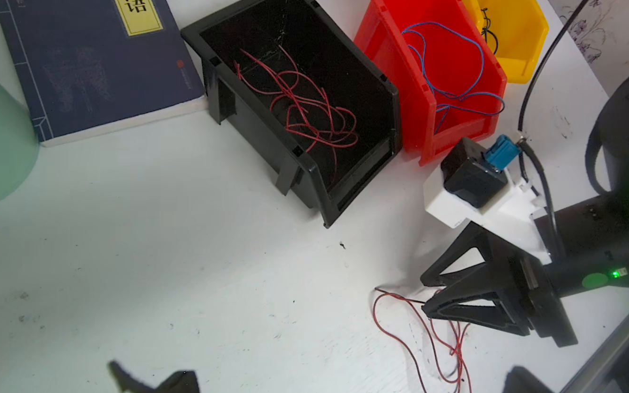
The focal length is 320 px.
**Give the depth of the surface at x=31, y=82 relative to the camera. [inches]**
Somewhere near 11 in.

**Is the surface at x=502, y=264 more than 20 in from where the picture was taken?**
no

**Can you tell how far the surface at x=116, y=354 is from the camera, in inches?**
I'd say 10 in.

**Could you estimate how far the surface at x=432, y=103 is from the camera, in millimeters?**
Approximately 295 mm.

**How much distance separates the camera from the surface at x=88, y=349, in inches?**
That's 10 in.

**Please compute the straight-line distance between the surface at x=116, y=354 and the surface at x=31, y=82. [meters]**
0.22 m

